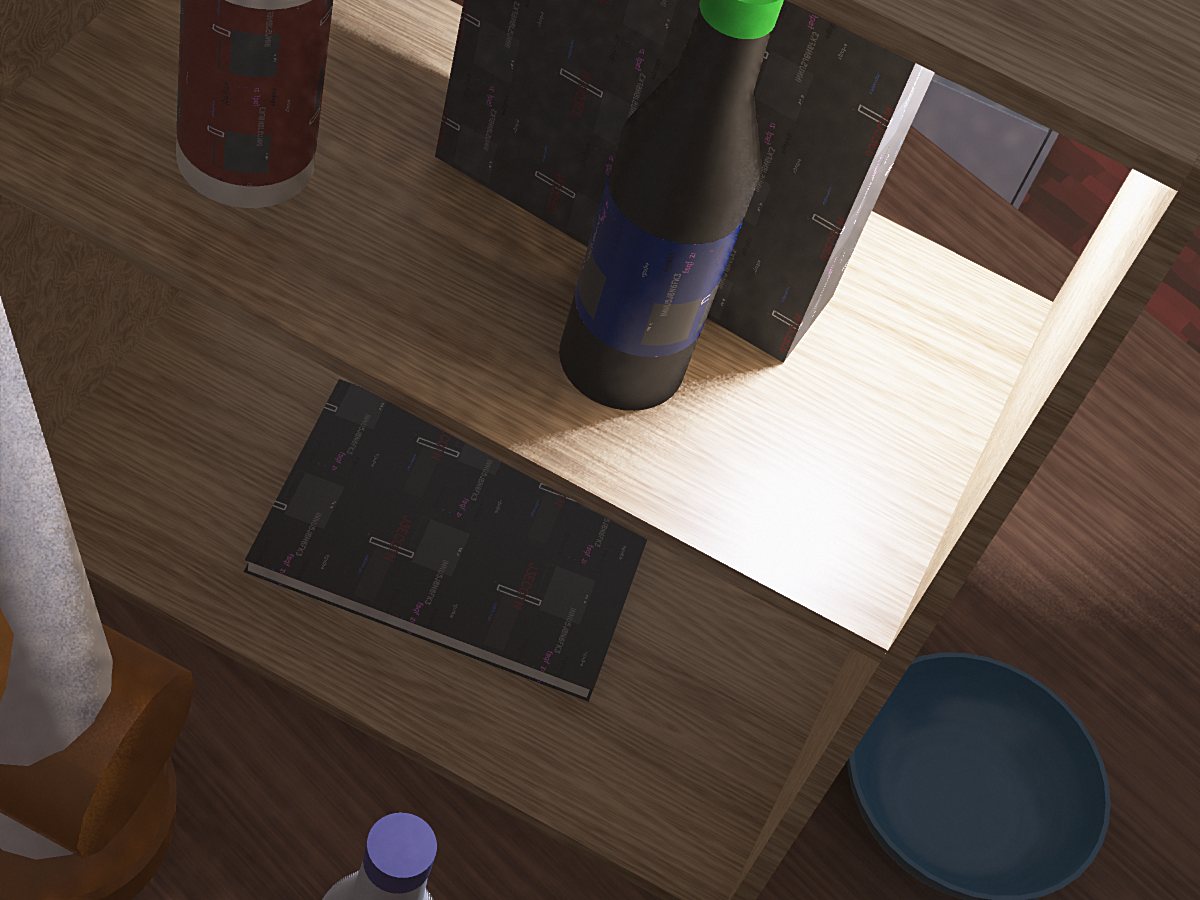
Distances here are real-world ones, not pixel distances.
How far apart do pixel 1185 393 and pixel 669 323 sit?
68.9 centimetres

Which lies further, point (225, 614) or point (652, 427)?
point (225, 614)

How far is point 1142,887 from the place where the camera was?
115.3 centimetres

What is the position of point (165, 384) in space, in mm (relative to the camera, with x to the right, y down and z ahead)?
(-273, -41, 1212)

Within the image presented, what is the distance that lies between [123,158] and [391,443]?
1.090ft

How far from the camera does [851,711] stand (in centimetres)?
87.8

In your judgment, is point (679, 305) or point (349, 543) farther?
point (349, 543)

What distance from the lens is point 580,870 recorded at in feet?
3.57

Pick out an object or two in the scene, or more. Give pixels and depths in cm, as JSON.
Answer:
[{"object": "bottle", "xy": [670, 214], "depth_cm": 78.1}, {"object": "book", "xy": [447, 545], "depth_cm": 116.6}]

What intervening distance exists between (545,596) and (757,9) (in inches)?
20.45

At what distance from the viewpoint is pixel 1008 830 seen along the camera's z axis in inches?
45.37

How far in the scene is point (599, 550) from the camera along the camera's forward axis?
1.19m

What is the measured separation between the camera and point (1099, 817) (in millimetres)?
1130

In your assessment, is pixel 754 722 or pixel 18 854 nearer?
pixel 18 854

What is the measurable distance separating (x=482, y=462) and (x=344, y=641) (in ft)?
0.49

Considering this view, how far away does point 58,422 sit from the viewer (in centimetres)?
117.2

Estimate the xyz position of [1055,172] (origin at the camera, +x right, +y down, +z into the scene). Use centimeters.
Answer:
(65.8, -40.1, 278.2)

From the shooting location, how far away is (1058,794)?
116.1cm
